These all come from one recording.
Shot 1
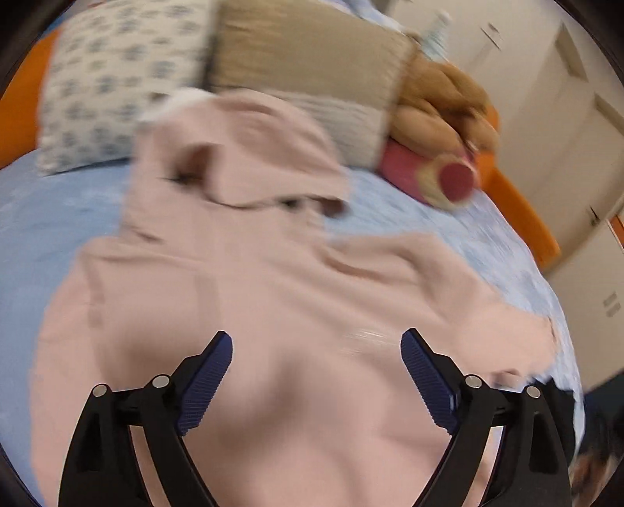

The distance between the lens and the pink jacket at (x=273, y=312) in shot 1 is 8.5 in.
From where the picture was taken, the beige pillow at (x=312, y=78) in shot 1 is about 11.6 in away.
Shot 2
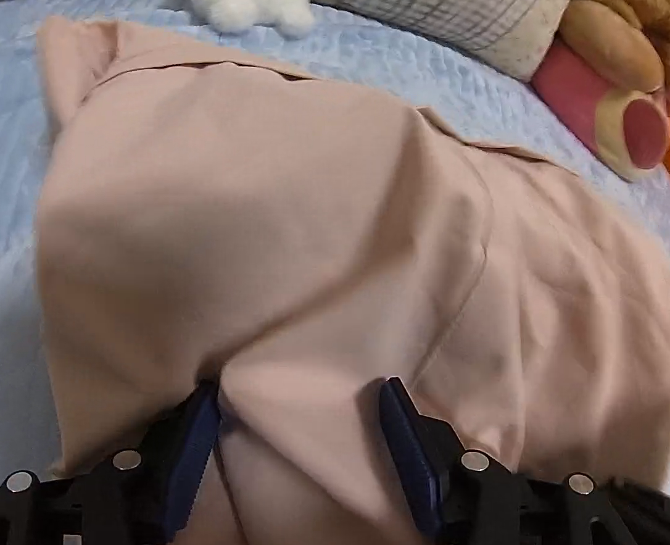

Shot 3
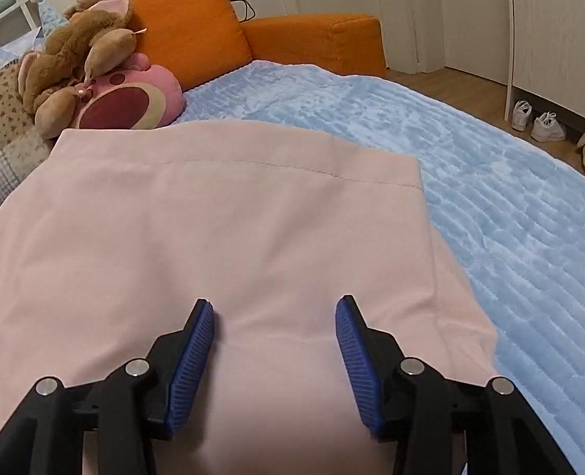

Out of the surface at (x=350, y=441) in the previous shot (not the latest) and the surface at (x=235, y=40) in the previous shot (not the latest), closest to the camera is the surface at (x=350, y=441) in the previous shot (not the latest).
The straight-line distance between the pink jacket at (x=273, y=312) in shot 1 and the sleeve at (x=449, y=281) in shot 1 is 7.3 in.
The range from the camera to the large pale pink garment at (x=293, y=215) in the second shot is 3.9 in.
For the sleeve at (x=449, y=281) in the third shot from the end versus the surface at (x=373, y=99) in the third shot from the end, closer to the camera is the sleeve at (x=449, y=281) in the third shot from the end.
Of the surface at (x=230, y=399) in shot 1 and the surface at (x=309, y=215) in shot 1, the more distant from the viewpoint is the surface at (x=309, y=215) in shot 1.
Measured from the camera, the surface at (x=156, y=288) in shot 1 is 7.1 in away.
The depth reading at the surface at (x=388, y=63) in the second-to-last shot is 12.0 in.
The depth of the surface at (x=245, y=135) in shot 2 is 4.0 in.
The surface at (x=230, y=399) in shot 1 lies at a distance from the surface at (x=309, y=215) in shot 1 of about 8.8 in.
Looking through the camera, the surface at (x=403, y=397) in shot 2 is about 3.7 in away.
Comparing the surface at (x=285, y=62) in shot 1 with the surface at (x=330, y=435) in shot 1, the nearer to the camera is the surface at (x=330, y=435) in shot 1.
